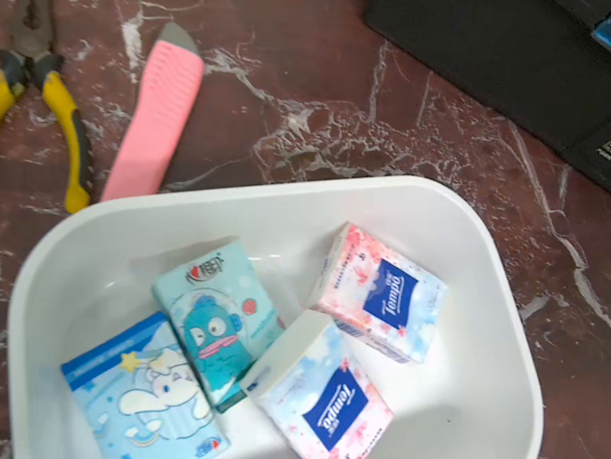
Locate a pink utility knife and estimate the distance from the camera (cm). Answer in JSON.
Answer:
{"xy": [152, 111], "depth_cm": 28.3}

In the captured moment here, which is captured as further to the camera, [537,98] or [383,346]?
[537,98]

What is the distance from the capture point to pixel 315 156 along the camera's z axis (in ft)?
1.069

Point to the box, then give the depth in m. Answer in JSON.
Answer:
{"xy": [522, 370], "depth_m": 0.245}

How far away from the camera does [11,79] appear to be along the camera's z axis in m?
0.262

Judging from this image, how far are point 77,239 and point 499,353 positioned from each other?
0.761ft

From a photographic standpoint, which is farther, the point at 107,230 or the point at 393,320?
the point at 393,320

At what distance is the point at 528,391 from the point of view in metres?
0.242

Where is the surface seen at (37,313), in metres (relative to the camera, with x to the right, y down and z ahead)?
(-0.115, 0.034, 0.191)

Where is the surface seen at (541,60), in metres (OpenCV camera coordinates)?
(0.169, -0.112, 0.338)

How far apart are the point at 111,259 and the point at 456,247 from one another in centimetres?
19.7

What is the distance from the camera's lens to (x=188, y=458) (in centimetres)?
20.5

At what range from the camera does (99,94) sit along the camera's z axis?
0.291m

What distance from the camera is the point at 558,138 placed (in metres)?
0.387

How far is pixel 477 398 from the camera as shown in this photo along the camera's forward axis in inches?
10.82

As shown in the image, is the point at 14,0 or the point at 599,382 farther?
the point at 599,382

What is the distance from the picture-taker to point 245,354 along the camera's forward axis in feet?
0.754

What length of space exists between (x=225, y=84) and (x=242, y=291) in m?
0.150

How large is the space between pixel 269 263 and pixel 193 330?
0.071 metres
